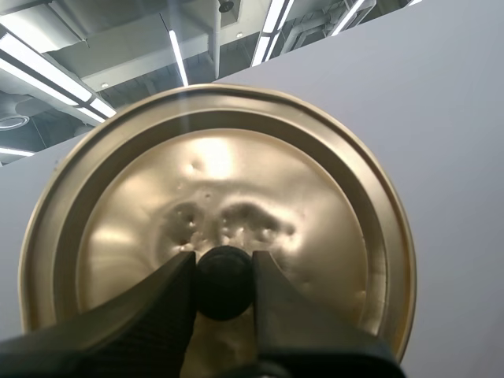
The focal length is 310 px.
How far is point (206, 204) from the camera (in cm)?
14.1
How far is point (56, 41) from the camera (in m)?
0.475
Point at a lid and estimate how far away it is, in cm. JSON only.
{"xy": [203, 167], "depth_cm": 14.4}
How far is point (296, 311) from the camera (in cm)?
7.2
